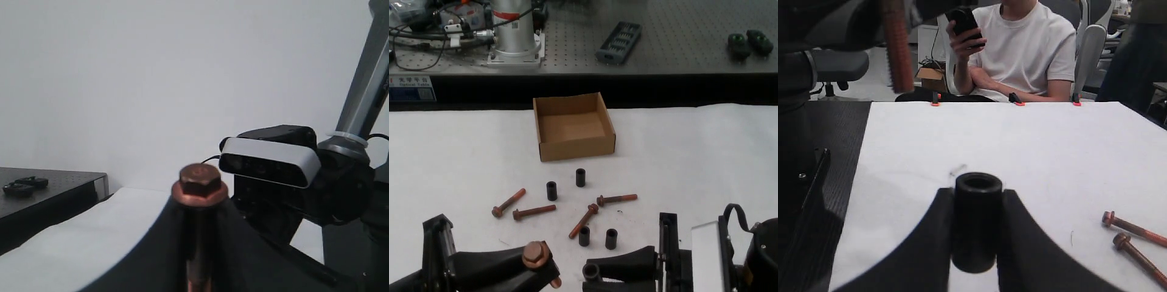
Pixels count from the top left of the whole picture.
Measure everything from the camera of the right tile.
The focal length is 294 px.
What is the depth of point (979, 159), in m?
0.45
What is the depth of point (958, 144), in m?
0.48
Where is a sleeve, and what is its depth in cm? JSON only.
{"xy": [976, 225], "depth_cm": 10.5}
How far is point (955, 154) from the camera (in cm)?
44.9
